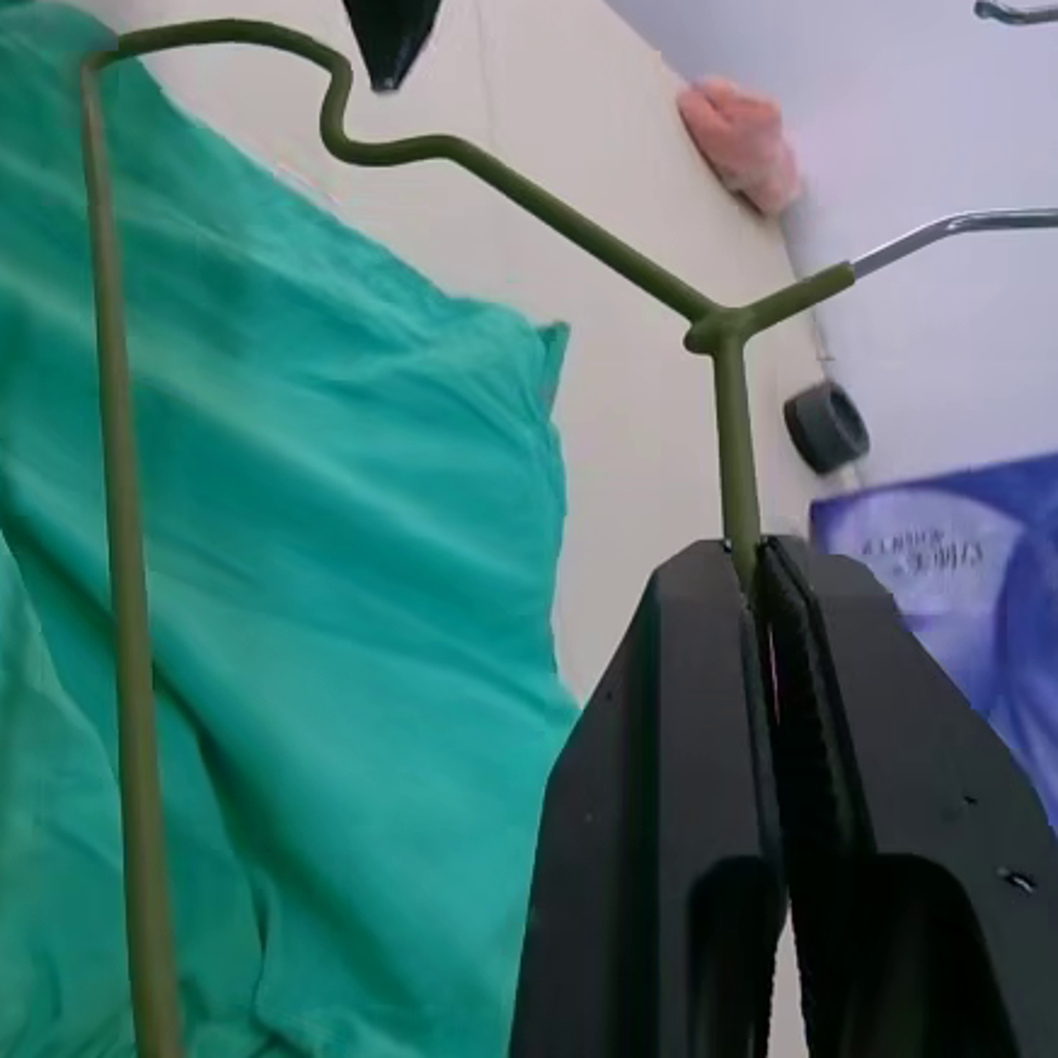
Query: how big is the cloth located at (734, 124) lengthwise
[A] 13.3cm
[B] 29.0cm
Result: [A]
Query: Would you mind estimating how wide the cloth located at (734, 124) is?
[A] 1.6cm
[B] 3.3cm
[C] 6.6cm
[D] 13.4cm
Result: [C]
Query: Estimate the camera's range to the cloth located at (734, 124).
[A] 20.3cm
[B] 76.7cm
[C] 39.5cm
Result: [B]
